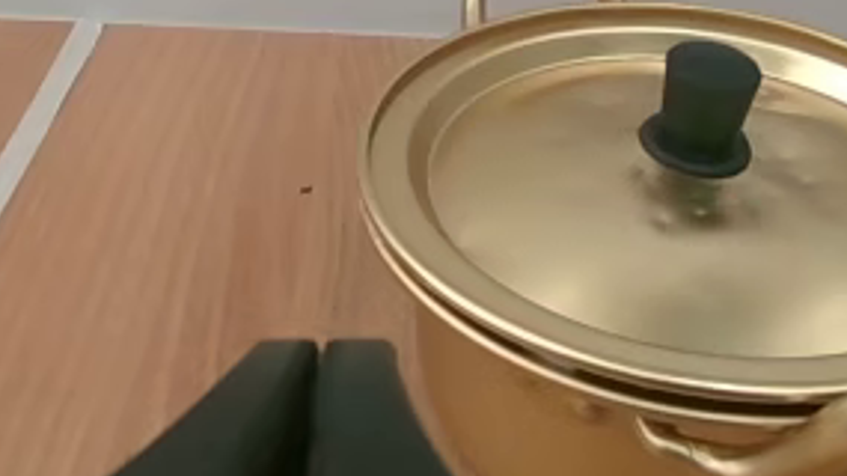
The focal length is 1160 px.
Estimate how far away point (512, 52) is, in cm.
33.6
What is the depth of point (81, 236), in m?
0.371
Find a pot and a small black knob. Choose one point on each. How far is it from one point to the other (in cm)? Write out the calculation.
Pot: pixel (622, 465), depth ≈ 24.6 cm
Small black knob: pixel (696, 108), depth ≈ 27.2 cm
Offset across the image ≈ 7.9 cm
Depth offset = 27.2 − 24.6 = 2.6 cm
Total distance = √(offset across the image² + depth offset²) = √(7.9² + 2.6²) = 8.3 cm
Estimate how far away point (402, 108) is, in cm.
30.8
